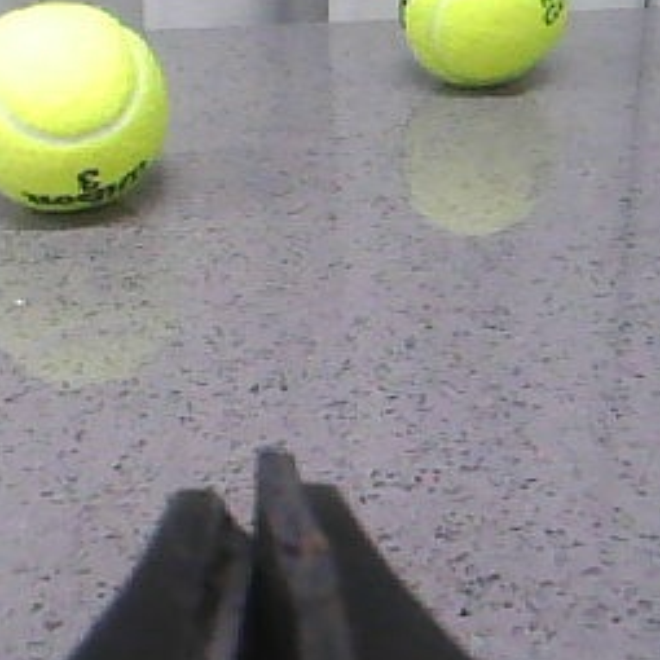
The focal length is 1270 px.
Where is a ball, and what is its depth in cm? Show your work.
Location: (58, 91)
Opposite edges: (60, 3), (60, 210)
Size in pixels = 210 - 3 = 207 px
Physical size ≈ 6.9 cm
Depth = focal length · physical size / size in pixels = 1270 · 6.9 / 207 = 42.3 cm
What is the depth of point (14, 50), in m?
0.413
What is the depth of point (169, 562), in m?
0.103
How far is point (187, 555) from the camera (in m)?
0.104
